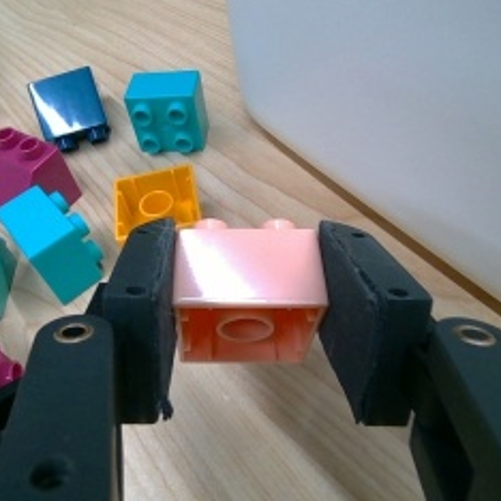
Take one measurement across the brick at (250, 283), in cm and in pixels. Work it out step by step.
Real size ≈ 3.3 cm
Edge pixels: (250, 230), (250, 360)
Apparent size = 360 - 230 = 130 px
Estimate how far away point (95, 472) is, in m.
0.05
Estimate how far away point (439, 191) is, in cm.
13.5
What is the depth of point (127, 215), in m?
0.18
